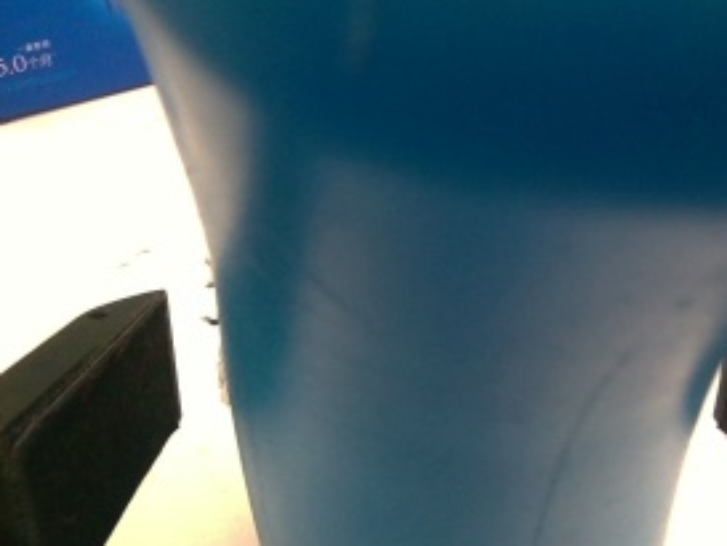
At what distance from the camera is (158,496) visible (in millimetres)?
161

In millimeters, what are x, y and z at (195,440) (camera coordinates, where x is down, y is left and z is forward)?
(50, 50, 176)

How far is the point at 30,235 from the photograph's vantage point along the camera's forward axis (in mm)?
266

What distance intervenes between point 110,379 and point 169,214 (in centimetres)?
21.2

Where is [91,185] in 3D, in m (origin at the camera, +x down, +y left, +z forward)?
(-0.045, 0.137, 0.300)

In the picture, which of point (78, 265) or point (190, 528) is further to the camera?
point (78, 265)

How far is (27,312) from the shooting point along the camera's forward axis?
0.224m

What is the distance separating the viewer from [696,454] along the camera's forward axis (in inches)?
6.52

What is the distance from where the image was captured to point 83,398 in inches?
2.74

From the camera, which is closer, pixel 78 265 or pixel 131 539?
pixel 131 539

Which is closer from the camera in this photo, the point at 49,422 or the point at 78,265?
the point at 49,422

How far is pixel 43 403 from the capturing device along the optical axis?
0.211ft

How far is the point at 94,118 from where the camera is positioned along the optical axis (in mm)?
366

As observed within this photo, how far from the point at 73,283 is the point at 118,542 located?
120 mm

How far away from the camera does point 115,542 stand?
15.2cm

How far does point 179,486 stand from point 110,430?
0.323 feet

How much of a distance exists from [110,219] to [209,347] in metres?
0.106

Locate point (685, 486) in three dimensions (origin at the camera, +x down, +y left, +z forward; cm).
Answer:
(6.0, -9.1, 15.8)

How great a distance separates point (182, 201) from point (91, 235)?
4.4cm

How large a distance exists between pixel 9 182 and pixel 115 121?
8.0 centimetres

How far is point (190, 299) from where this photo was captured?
0.745 feet

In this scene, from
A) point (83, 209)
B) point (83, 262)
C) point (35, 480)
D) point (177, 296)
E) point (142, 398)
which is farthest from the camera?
point (83, 209)

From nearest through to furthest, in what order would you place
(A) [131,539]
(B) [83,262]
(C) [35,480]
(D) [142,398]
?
(C) [35,480]
(D) [142,398]
(A) [131,539]
(B) [83,262]
